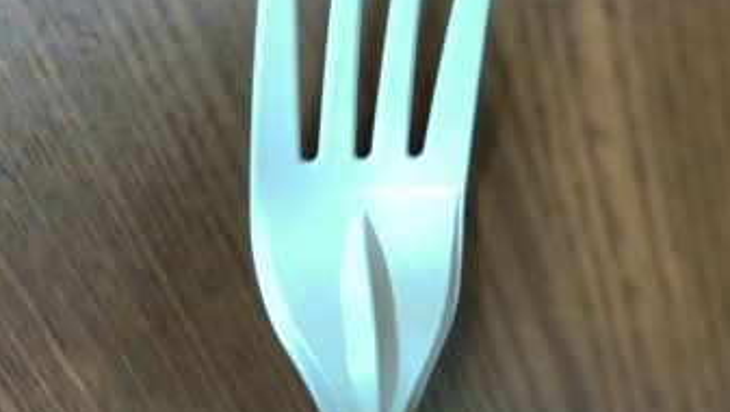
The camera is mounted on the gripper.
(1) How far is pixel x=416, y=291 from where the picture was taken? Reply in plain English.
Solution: Pixel x=416, y=291 lies at roughly 88 millimeters from the camera.
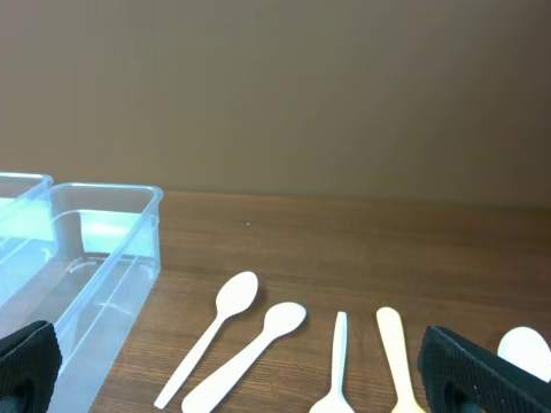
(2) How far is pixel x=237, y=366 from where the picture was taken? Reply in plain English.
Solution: Pixel x=237, y=366 lies at roughly 311 millimeters from the camera.
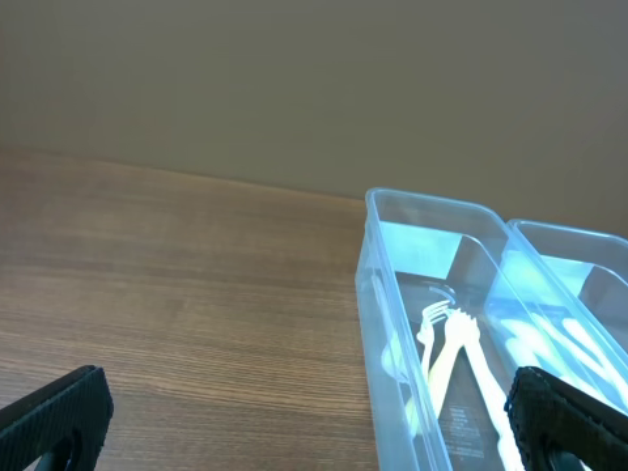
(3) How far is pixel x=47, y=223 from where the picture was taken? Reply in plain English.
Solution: Pixel x=47, y=223 lies at roughly 441 millimeters from the camera.
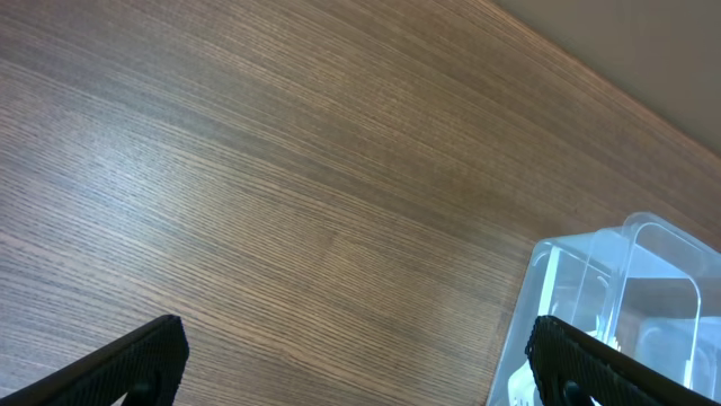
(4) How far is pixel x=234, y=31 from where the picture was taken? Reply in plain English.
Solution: Pixel x=234, y=31 lies at roughly 284 millimeters from the camera.
